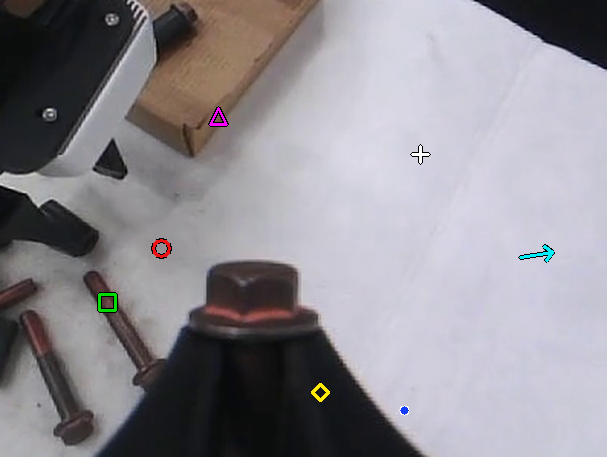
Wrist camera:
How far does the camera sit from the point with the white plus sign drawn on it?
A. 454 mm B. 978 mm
A
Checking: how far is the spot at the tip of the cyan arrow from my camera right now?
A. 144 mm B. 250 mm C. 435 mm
C
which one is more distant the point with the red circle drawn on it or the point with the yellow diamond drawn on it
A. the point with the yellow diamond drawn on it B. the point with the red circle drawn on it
B
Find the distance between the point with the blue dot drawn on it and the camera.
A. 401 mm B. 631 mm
A
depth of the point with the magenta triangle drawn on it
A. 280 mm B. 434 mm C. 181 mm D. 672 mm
B
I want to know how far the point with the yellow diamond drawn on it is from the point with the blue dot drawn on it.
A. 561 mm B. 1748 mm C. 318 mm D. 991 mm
C
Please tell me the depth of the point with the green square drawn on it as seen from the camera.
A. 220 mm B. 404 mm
B
